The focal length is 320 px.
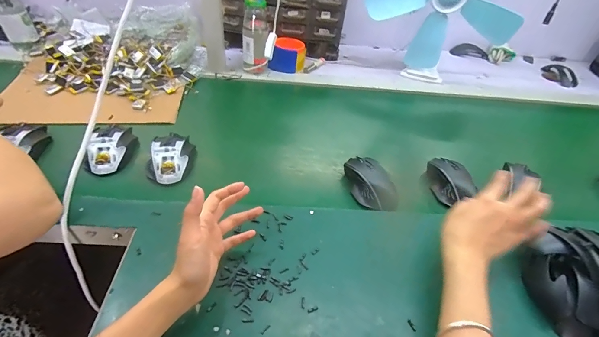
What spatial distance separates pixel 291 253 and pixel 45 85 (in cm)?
66.9

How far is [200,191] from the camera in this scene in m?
0.346

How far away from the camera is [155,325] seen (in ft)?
1.046

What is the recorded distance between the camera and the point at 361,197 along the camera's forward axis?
53.4 centimetres

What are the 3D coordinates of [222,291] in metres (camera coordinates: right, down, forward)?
(-0.096, 0.154, 0.397)

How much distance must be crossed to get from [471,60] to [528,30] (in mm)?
303

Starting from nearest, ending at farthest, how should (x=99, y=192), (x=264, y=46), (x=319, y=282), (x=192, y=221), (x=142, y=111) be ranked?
(x=192, y=221), (x=319, y=282), (x=99, y=192), (x=142, y=111), (x=264, y=46)

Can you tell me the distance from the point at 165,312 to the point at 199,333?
6.4cm

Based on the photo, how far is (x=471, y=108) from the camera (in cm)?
86.6

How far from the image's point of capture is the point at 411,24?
3.092 feet

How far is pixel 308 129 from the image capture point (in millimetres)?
901

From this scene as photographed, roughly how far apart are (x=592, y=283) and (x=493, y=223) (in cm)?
15.0

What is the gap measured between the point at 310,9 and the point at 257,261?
0.644 metres

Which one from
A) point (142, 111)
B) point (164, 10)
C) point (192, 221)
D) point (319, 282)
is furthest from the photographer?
point (164, 10)

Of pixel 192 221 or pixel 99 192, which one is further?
pixel 99 192

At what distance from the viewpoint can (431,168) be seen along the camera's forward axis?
23.22 inches

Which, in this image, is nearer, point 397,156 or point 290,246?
point 290,246

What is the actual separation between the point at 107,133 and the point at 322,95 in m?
0.532

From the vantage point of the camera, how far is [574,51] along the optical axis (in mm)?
1055

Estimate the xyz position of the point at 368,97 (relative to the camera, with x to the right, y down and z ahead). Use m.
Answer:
(0.190, -0.197, 0.876)

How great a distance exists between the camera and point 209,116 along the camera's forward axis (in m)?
0.773

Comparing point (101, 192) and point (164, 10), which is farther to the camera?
point (164, 10)

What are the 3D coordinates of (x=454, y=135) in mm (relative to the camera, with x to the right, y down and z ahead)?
(425, -89, 867)
